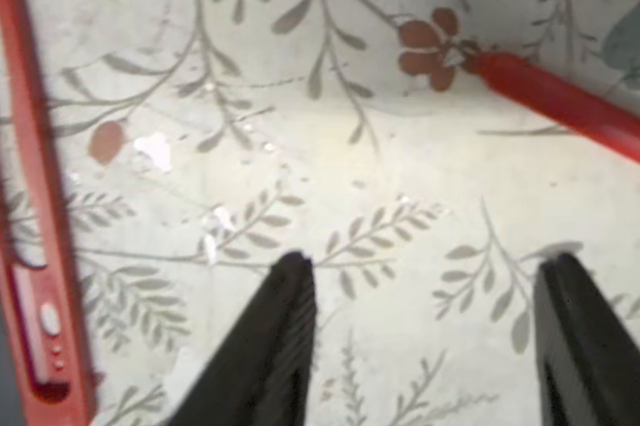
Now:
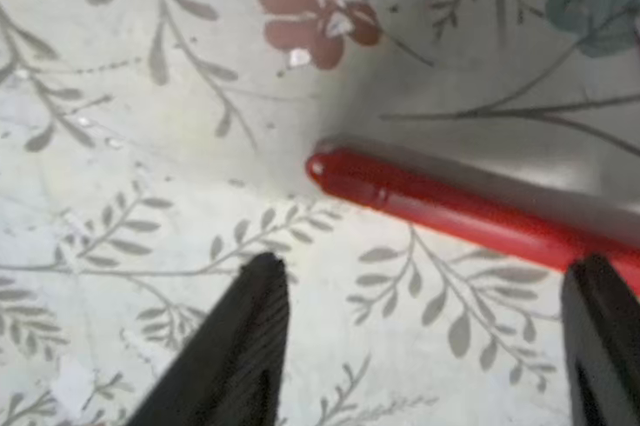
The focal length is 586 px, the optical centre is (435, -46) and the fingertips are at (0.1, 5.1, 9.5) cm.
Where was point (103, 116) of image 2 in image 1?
[264, 124]
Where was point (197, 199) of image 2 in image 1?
[325, 198]
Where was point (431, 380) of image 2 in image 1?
[493, 377]
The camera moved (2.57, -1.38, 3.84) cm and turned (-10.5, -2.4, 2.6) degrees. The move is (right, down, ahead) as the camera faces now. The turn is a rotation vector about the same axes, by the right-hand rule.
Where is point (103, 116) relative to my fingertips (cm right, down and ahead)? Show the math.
Match in image 1: (264, 124)
Lens distortion: small
Without the rotation = (264, 124) rotated by (10.5, 2.4, -2.6) degrees = (301, 18)
Shift in x = 301 − 103 = 198 px
Pixels from centre = 301 − 435 = -134 px
Depth = (focal length × move right − pixels from centre × move ahead) / shift = (586 × 2.57 − (-134) × 3.84) / 198 = (1506.02 − (-514.56)) / 198 = 2020.58 / 198 = 10.2 cm
Right of the camera ≈ -5.8 cm
Down from the camera ≈ 2.6 cm
Offset = (right, down, depth) − fingertips = (-5.8, 2.6, 10.2) − (0.1, 5.1, 9.5) = (-5.9, -2.5, 0.7) cm
Between the fingers? no
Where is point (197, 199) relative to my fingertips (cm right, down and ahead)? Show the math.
Match in image 1: (325, 198)
Lens distortion: small
Without the rotation = (325, 198) rotated by (10.5, 2.4, -2.6) degrees = (364, 82)
Shift in x = 364 − 197 = 167 px
Pixels from centre = 364 − 435 = -71 px
Depth = (focal length × move right − pixels from centre × move ahead) / shift = (586 × 2.57 − (-71) × 3.84) / 167 = (1506.02 − (-272.64)) / 167 = 1778.66 / 167 = 10.7 cm
Right of the camera ≈ -4.3 cm
Down from the camera ≈ 4.2 cm
Offset = (right, down, depth) − fingertips = (-4.3, 4.2, 10.7) − (0.1, 5.1, 9.5) = (-4.4, -0.9, 1.2) cm
Between the fingers? maybe
